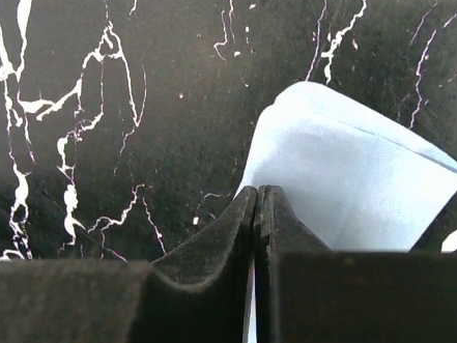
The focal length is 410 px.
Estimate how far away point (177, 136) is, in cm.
16.2
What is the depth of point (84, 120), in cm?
17.8
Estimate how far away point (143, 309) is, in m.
0.038
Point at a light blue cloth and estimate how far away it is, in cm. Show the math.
Location: (364, 181)
Edge pixels: (261, 115), (426, 226)
Size in the image = √((426 − 261)² + (226 − 115)²) = 199 px
Real size ≈ 6.7 cm
Depth = focal length × real size / size in the image = 410 × 6.7 / 199 = 13.8 cm
